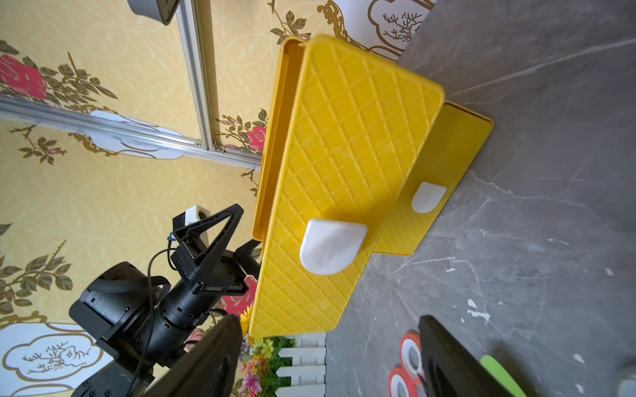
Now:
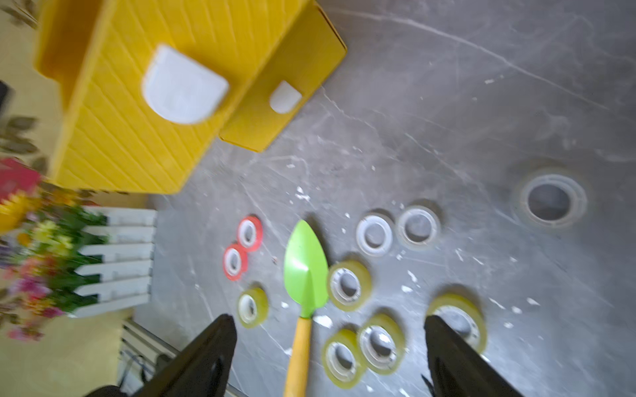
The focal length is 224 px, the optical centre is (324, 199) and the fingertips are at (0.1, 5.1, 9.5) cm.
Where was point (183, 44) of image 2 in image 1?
[325, 210]
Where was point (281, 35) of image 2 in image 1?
[414, 162]
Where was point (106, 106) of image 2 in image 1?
[277, 273]
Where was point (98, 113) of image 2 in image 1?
[273, 279]
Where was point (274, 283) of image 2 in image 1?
out of view
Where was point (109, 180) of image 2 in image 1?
[284, 327]
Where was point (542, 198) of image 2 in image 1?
out of view
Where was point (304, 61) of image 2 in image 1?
[442, 154]
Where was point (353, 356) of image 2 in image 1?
out of view
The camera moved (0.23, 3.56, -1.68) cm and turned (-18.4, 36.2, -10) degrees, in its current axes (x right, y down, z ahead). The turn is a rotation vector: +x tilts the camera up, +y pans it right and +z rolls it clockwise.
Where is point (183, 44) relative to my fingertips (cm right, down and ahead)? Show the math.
Match in image 1: (325, 210)
Lens distortion: small, but non-square pixels can throw off triangulation
Depth ≈ 11.4 cm
Right of the camera ≈ -7.2 cm
Down from the camera ≈ -7.4 cm
From the fingertips = (right, down, depth) - fingertips = (-7.2, -7.4, 11.4) - (0.1, 5.1, 9.5) = (-7.3, -12.5, 1.9) cm
Between the fingers? no
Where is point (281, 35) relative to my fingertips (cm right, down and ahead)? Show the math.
Match in image 1: (414, 162)
Lens distortion: small, but non-square pixels can throw off triangulation
Depth ≈ 13.6 cm
Right of the camera ≈ -2.6 cm
Down from the camera ≈ -9.3 cm
From the fingertips = (right, down, depth) - fingertips = (-2.6, -9.3, 13.6) - (0.1, 5.1, 9.5) = (-2.7, -14.4, 4.1) cm
Between the fingers? no
